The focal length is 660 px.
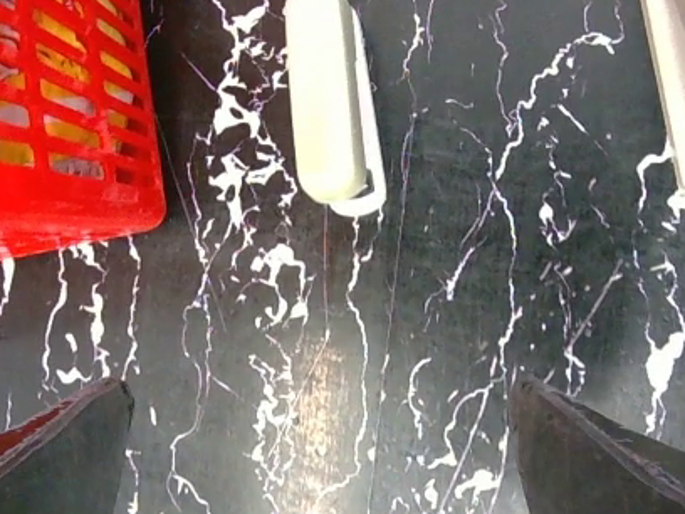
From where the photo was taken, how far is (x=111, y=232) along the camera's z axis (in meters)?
0.34

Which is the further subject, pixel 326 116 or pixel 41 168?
pixel 326 116

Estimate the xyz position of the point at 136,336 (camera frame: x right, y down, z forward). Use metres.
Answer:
(-0.118, 0.046, 0.373)

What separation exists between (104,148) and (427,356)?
181 millimetres

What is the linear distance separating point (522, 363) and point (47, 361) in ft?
0.91

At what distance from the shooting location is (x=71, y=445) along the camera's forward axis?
0.11 meters

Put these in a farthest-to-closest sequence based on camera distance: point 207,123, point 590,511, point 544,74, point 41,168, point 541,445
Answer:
point 207,123 > point 544,74 > point 41,168 > point 541,445 > point 590,511

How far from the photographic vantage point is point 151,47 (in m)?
0.38

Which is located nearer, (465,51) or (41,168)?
(41,168)

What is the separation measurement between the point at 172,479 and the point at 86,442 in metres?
0.27

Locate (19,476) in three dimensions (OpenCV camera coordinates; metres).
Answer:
(-0.047, 0.032, 0.092)

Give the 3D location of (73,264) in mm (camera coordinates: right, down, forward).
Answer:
(-161, 5, 388)

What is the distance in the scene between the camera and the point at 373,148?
322mm

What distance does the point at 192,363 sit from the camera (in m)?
0.36

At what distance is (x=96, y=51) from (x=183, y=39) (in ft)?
0.24

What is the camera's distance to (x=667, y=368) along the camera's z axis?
0.959ft

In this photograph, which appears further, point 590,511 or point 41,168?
point 41,168

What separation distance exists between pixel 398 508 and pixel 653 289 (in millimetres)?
160

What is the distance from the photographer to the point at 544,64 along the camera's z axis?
0.32 m

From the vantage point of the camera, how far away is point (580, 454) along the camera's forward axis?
0.348 feet

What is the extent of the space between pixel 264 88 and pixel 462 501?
235mm

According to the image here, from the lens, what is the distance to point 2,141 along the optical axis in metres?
0.24

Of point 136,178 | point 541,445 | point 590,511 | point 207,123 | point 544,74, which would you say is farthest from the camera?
point 207,123
